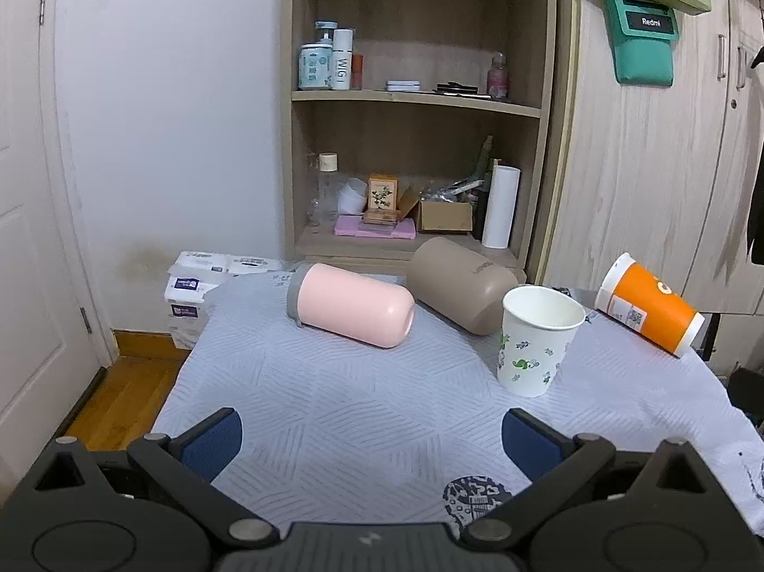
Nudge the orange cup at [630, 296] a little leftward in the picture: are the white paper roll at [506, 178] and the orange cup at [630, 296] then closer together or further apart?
closer together

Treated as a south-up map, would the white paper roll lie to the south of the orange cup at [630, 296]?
yes

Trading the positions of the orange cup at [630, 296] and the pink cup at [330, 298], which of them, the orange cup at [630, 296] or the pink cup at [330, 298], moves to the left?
the orange cup

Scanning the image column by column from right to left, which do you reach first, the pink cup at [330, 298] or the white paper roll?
the white paper roll

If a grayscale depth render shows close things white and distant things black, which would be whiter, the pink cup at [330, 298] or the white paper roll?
the pink cup

